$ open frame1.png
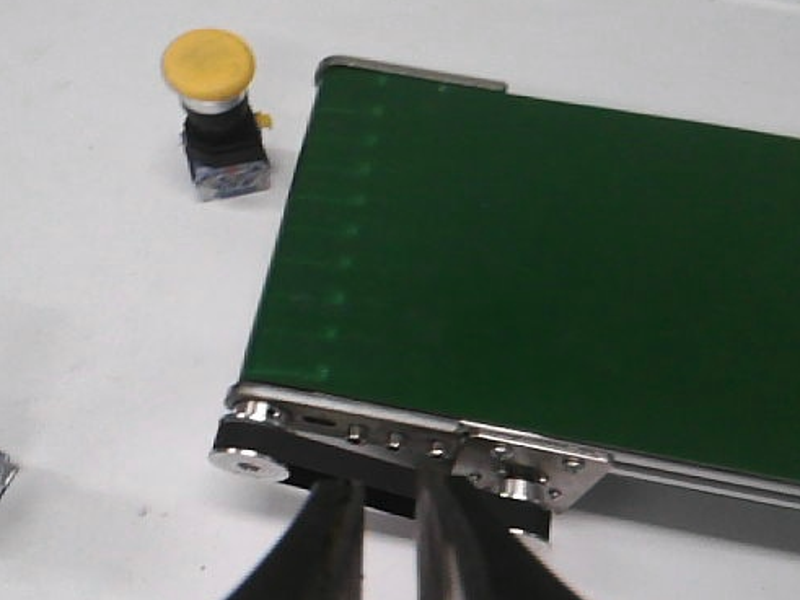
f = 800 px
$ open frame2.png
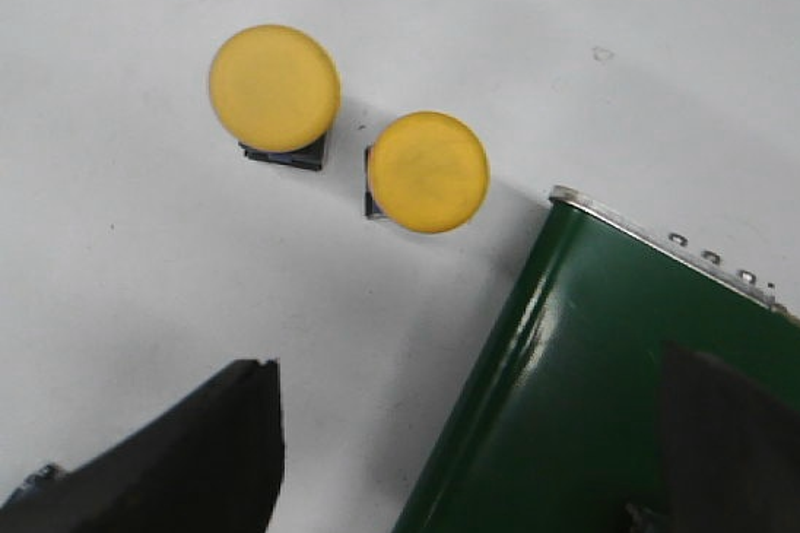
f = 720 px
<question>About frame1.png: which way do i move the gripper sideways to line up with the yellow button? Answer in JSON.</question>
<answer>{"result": "left"}</answer>
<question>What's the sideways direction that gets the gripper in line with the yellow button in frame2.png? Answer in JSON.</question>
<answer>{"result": "left"}</answer>
